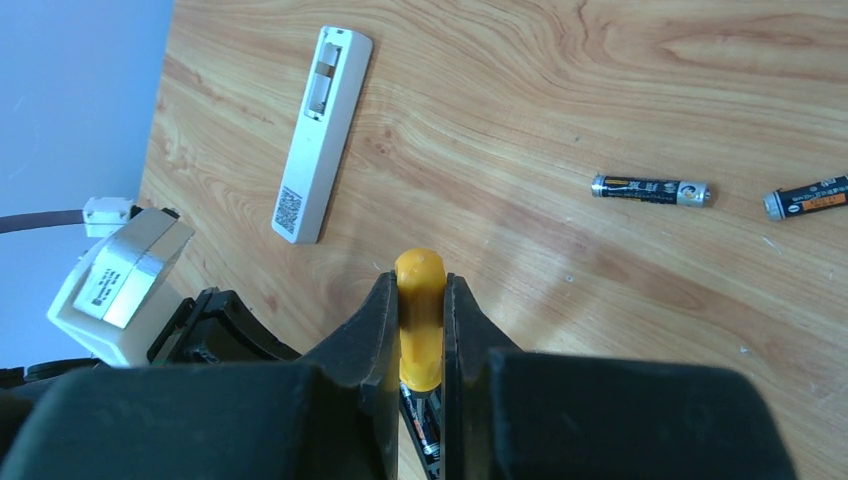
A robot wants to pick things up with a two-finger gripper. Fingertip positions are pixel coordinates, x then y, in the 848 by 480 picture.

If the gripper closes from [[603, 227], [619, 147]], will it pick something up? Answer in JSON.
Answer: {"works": true}

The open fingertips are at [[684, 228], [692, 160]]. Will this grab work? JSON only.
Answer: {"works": true}

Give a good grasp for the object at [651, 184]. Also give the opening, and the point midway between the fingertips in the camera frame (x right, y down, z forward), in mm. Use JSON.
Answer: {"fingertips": [[643, 229], [657, 153]], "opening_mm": 32, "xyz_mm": [95, -19, 176]}

